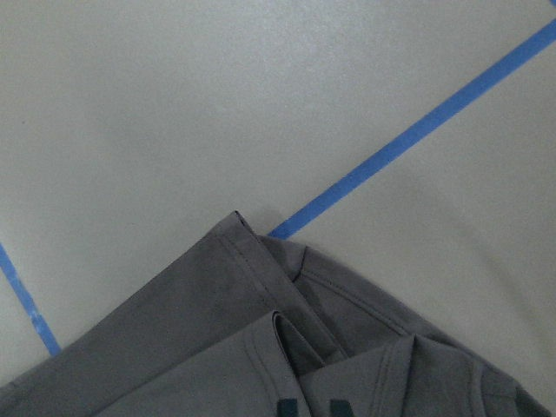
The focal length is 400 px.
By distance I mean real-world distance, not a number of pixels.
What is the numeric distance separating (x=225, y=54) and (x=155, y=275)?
0.518 ft

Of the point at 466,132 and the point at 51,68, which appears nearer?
the point at 466,132

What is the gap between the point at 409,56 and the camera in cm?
24.4

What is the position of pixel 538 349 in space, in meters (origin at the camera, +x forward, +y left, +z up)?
(0.221, -0.143, -0.079)

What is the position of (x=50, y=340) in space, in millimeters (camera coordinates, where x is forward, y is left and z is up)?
(290, 165, -97)

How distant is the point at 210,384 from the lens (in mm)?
257

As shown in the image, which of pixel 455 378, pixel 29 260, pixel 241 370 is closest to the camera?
pixel 455 378

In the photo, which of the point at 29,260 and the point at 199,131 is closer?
the point at 199,131

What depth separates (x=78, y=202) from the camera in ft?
0.953

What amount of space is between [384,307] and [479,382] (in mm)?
64

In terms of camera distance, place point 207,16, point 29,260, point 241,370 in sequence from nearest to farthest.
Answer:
point 241,370 → point 207,16 → point 29,260

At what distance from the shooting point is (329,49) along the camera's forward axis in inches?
10.07

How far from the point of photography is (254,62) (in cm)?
26.7

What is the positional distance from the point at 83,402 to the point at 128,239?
11.7 cm

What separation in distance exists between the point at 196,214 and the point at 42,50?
0.591 feet

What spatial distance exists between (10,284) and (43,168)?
91 mm

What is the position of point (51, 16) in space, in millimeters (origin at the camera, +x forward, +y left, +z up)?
(305, 174, 145)

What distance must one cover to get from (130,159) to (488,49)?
239 millimetres

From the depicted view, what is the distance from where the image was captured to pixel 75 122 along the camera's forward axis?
29.5 cm

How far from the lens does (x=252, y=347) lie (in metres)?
0.252

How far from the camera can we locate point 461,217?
0.233m

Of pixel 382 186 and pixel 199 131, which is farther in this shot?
pixel 199 131

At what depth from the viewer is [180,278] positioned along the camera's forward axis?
0.870ft
